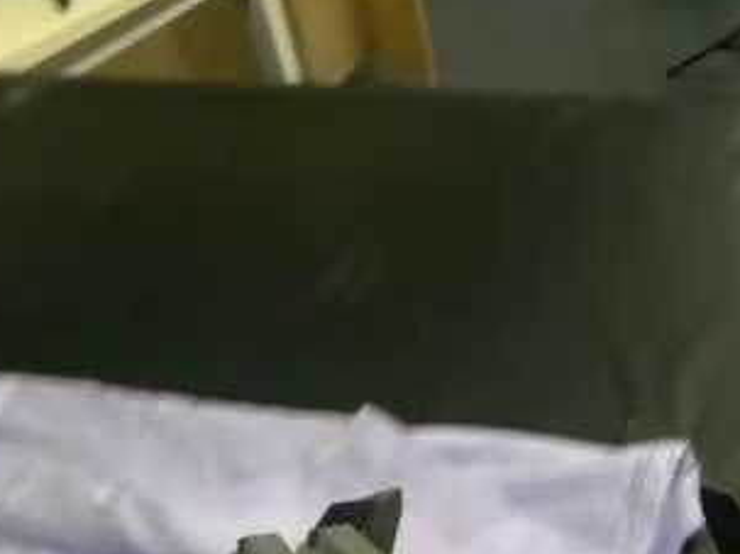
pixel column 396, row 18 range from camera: 241.4 cm
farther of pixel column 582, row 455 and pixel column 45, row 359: pixel column 45, row 359
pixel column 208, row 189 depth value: 61.1 cm
